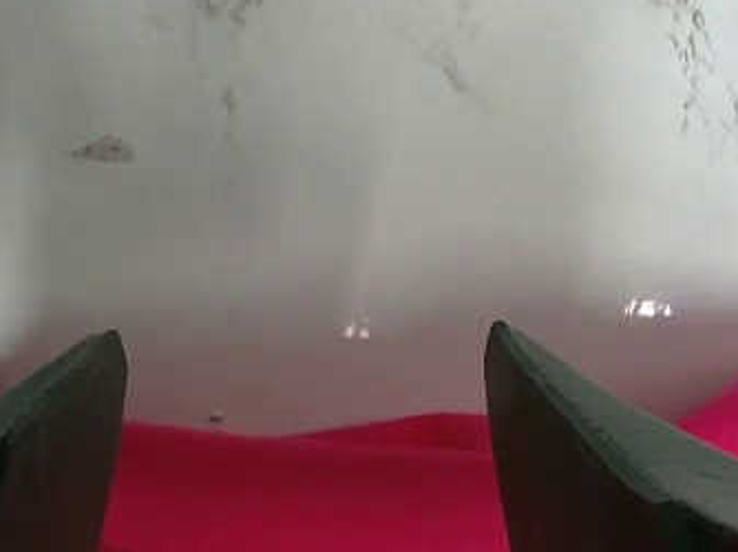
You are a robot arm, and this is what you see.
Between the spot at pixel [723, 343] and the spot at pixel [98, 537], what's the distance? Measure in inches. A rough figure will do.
6 in.

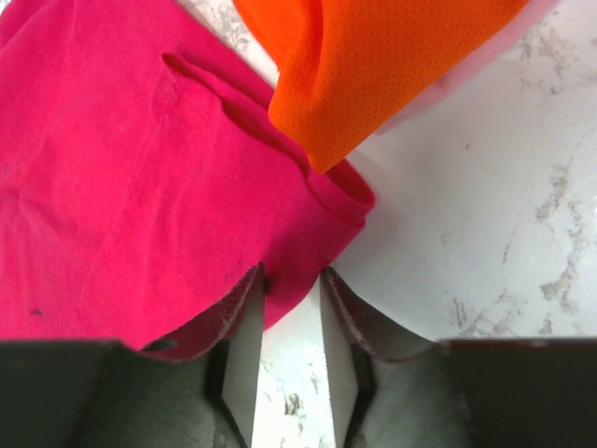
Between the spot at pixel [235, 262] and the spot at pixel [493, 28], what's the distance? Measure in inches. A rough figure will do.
5 in.

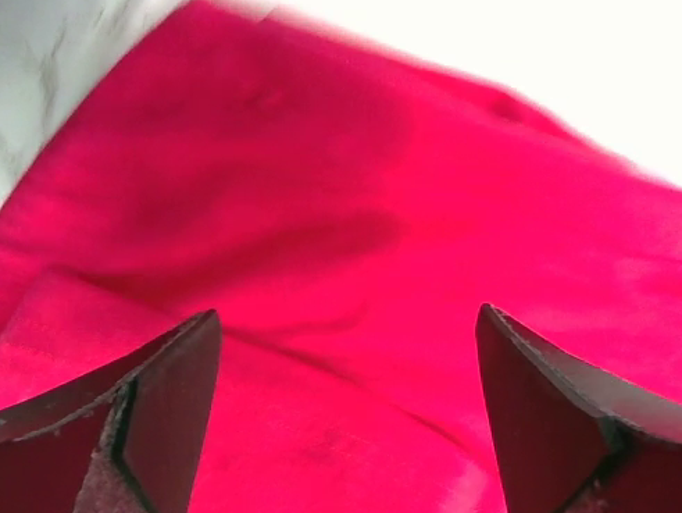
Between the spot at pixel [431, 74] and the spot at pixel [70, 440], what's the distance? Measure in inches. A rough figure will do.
6 in.

